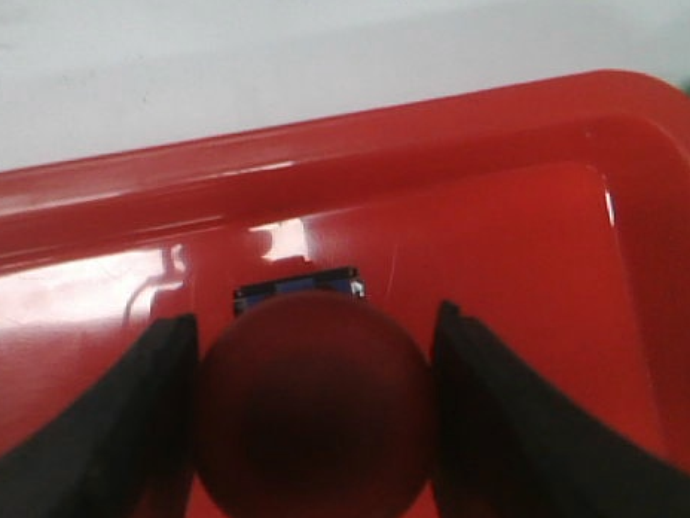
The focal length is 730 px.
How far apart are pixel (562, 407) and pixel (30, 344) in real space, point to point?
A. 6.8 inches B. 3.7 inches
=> A
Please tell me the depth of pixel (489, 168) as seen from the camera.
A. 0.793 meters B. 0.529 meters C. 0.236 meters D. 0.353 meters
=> C
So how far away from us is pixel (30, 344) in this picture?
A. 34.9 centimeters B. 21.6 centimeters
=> B
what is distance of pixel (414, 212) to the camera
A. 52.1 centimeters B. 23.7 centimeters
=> B
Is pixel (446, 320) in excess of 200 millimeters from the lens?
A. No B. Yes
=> A
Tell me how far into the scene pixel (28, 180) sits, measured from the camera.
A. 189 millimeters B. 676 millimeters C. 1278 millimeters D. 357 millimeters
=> A
